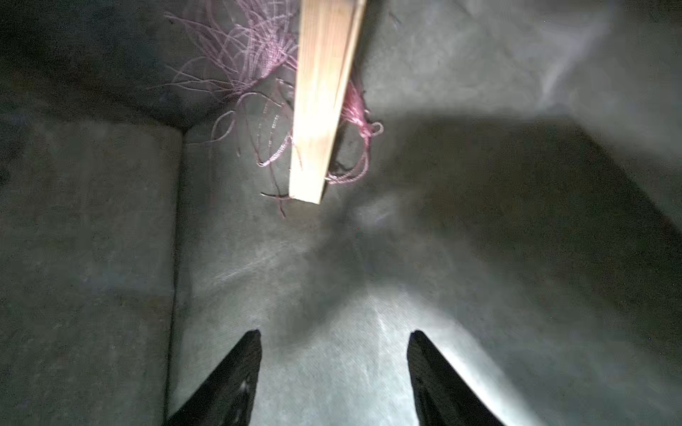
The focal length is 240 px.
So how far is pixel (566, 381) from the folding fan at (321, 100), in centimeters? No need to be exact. ~18 centimeters
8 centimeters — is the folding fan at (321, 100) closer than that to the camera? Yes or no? no
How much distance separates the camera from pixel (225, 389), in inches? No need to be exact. About 3 inches from the camera.
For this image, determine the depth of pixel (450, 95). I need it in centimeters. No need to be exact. I'd estimate 16 centimeters.
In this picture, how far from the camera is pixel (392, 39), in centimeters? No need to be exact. Approximately 19 centimeters.
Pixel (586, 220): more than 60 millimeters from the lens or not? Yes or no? yes
